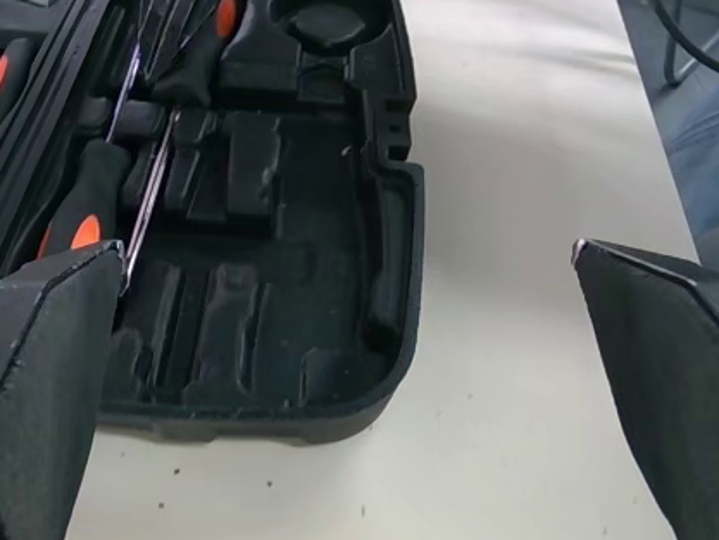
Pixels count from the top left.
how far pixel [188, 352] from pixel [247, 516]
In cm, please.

Roughly 5.1 centimetres.

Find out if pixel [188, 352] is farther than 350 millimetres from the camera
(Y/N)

N.

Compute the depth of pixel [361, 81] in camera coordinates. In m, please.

Roughly 0.287 metres.

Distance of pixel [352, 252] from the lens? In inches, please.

Roughly 9.8 inches.

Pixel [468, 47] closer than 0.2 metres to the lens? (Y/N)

N.

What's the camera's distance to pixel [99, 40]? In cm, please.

Roughly 28.5 centimetres.

